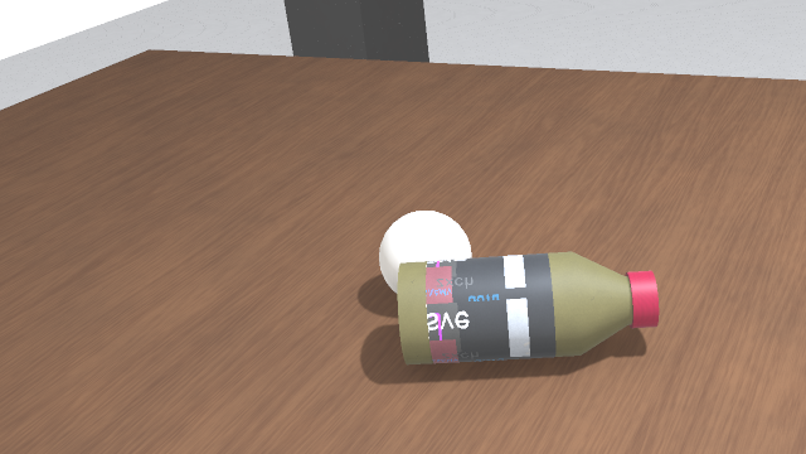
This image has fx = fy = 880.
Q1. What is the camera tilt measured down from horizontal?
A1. 26°

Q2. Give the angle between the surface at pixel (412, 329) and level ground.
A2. 76°

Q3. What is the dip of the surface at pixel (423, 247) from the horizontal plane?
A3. 51°

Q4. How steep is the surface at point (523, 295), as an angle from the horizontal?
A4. 47°

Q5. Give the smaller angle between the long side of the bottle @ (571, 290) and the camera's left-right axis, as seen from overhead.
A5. 4°

